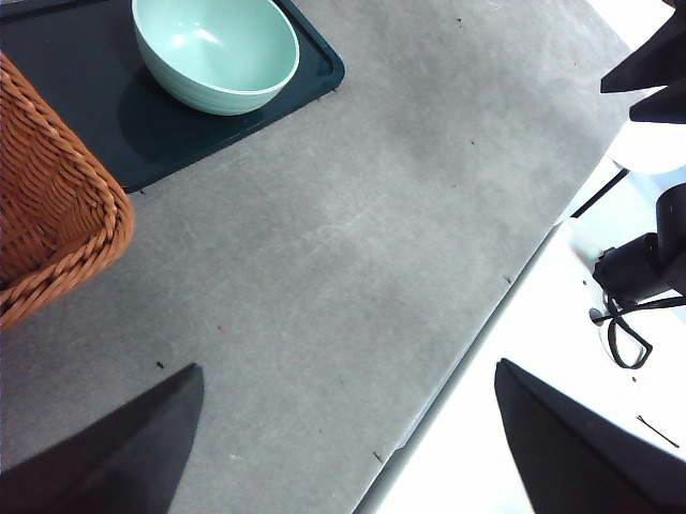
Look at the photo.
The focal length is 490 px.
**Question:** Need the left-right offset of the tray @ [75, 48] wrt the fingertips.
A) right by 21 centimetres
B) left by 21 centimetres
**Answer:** B) left by 21 centimetres

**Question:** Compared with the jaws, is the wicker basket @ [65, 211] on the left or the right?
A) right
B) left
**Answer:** B) left

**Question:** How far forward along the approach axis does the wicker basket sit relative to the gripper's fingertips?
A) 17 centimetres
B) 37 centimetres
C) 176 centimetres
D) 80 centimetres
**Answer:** A) 17 centimetres

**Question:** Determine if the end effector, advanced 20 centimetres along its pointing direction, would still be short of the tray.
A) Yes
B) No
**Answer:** A) Yes

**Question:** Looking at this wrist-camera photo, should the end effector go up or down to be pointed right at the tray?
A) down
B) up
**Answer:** B) up

